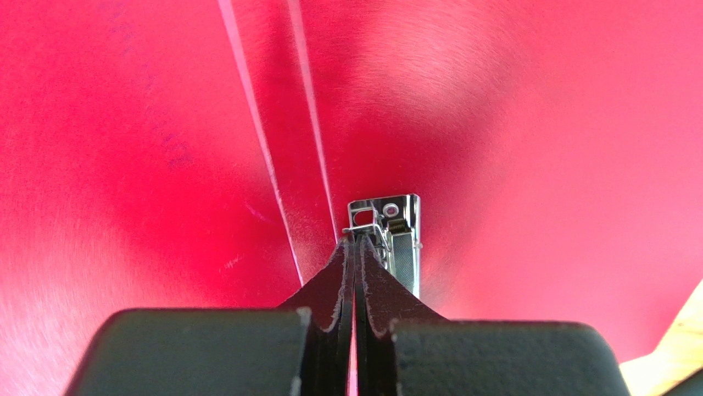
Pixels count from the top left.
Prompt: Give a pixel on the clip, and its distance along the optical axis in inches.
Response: (400, 231), 5.7in

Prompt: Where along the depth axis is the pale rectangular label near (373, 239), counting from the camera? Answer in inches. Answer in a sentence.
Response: I don't see any pale rectangular label in this image.

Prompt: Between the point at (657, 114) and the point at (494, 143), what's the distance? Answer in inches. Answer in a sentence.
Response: Taking depth into account, the point at (657, 114) and the point at (494, 143) are 3.0in apart.

